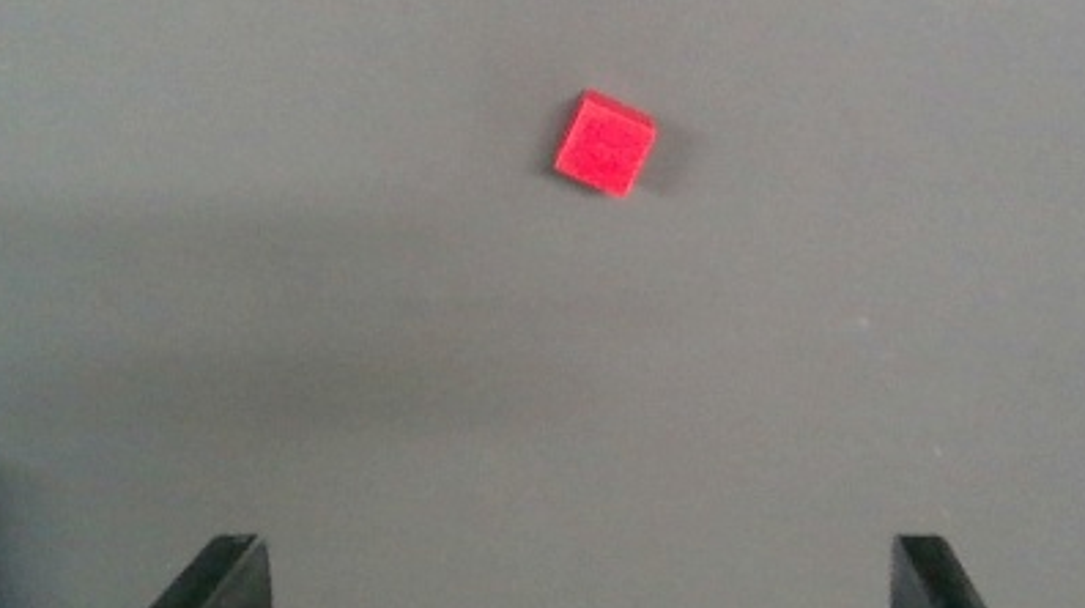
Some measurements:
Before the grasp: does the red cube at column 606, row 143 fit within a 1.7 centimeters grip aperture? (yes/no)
no
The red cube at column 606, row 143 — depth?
Around 496 millimeters.
